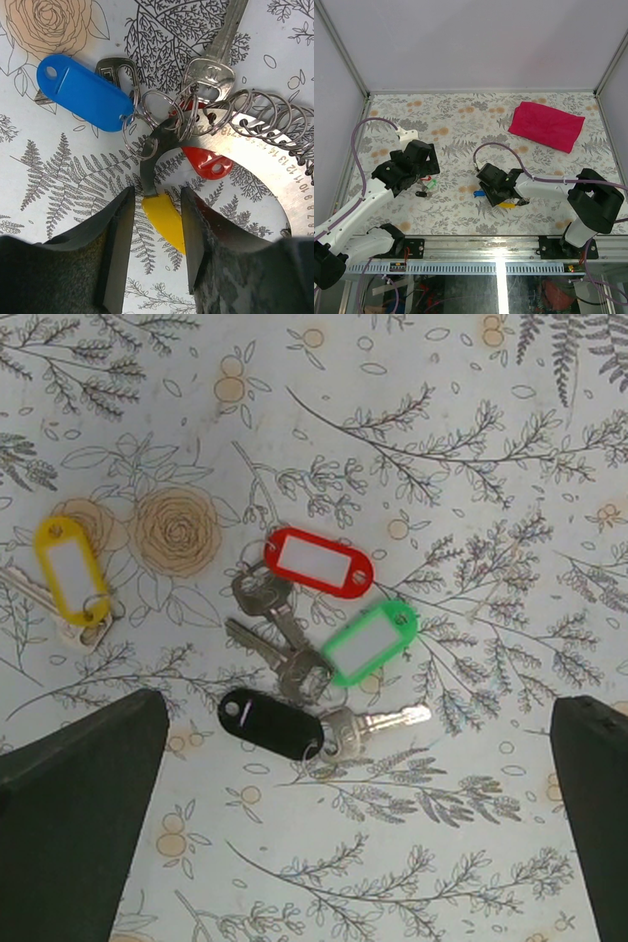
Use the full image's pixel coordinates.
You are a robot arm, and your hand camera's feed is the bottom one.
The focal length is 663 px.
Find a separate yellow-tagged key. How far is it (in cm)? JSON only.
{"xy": [72, 570], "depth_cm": 28.0}
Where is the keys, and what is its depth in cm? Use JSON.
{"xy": [306, 672], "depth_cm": 29.3}
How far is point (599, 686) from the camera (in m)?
0.303
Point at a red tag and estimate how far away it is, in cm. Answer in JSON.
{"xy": [321, 564], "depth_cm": 28.8}
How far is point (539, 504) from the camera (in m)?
0.294
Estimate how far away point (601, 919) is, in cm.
12.2
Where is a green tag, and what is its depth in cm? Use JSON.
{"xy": [369, 640], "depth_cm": 29.2}
